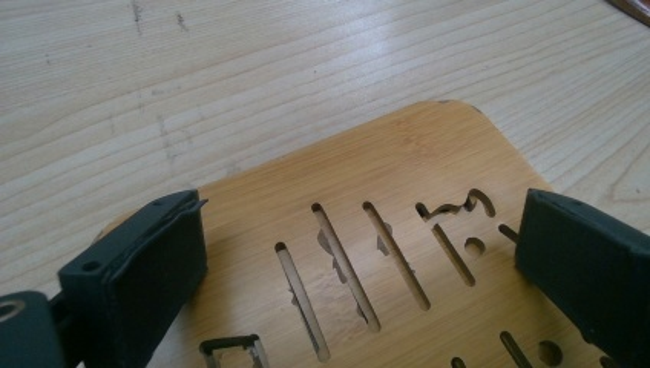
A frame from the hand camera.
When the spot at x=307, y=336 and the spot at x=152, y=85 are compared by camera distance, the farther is the spot at x=152, y=85.
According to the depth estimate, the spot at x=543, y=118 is 13.7cm from the camera.
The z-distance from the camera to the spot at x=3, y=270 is 10.6cm.
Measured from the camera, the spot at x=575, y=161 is 12.6cm away.
